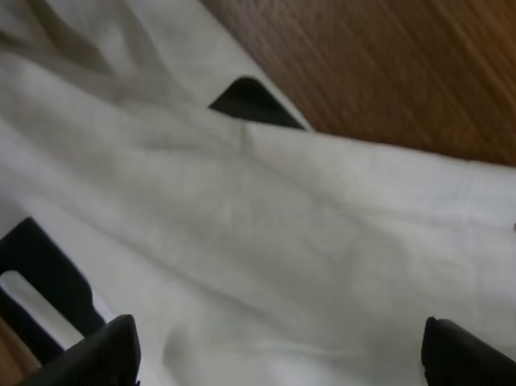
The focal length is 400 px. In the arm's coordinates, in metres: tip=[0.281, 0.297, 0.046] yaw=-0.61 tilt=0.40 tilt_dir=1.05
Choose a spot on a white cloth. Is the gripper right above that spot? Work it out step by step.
White cloth: pixel (282, 242)
Going straight down, the gripper lands at: (295, 281)
Offset right in the image ≈ -0.004 m
Offset up in the image ≈ 0.014 m
Image right, in the arm's axes = (cos(yaw), sin(yaw)) = (cos(-0.61), sin(-0.61)) = (0.820, -0.573)
Image up, in the arm's axes = (-sin(yaw), cos(yaw)) = (0.573, 0.820)
Move = offset right · image right + offset up · image up = -0.004 · (0.820, -0.573) + 0.014 · (0.573, 0.820) = (0.005, 0.014) m
Goal = tip + move = (0.281, 0.297) + (0.005, 0.014) = (0.286, 0.311) m
Length of the move = √(0.005² + 0.014²) = 0.015 m
Lined up (within 0.02 m)? 0.015 < 0.02, so yes
